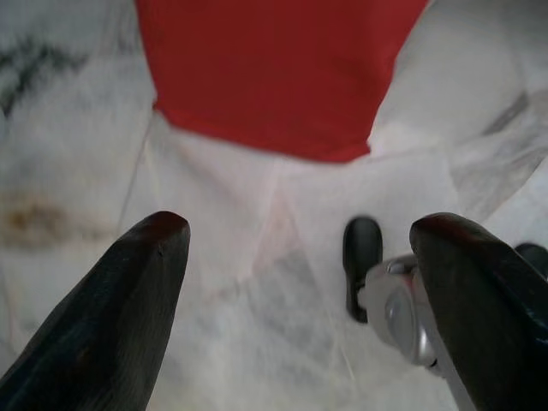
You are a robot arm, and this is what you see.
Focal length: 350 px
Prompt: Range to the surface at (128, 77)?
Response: 63.9 cm

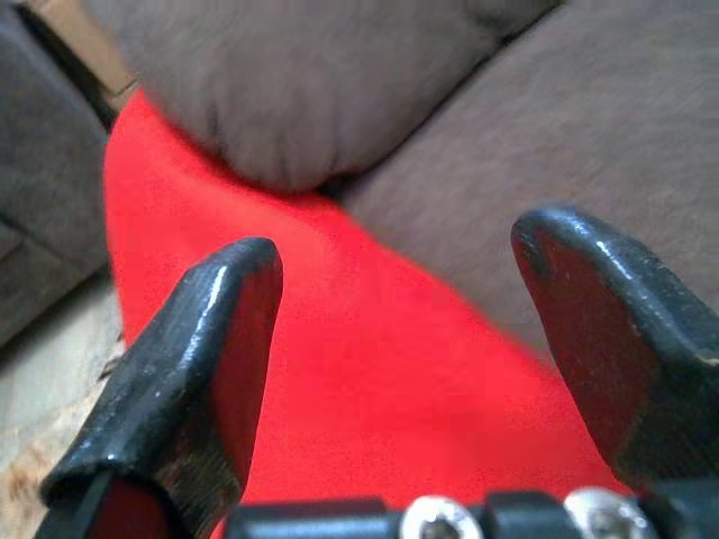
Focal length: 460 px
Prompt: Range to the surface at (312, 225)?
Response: 25.0 cm

